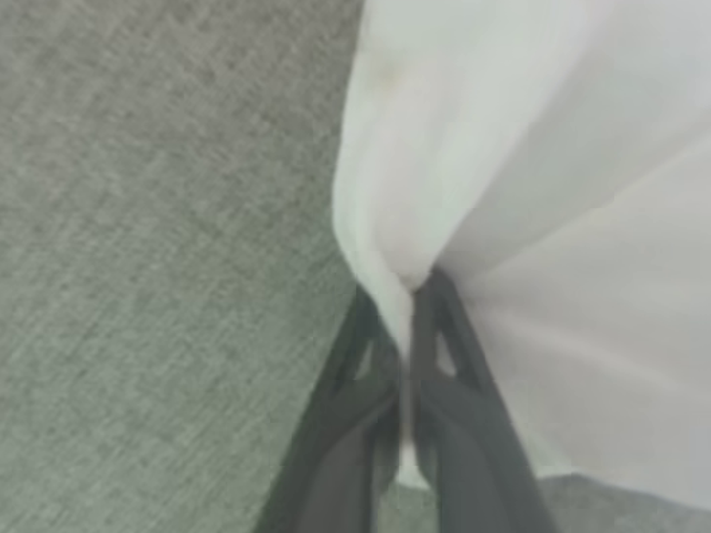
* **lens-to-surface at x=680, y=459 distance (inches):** 3.8
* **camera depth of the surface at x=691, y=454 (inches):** 3.8
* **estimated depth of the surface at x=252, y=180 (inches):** 3.5
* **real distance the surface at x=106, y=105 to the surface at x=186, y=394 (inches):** 1.7
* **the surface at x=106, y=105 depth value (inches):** 3.5
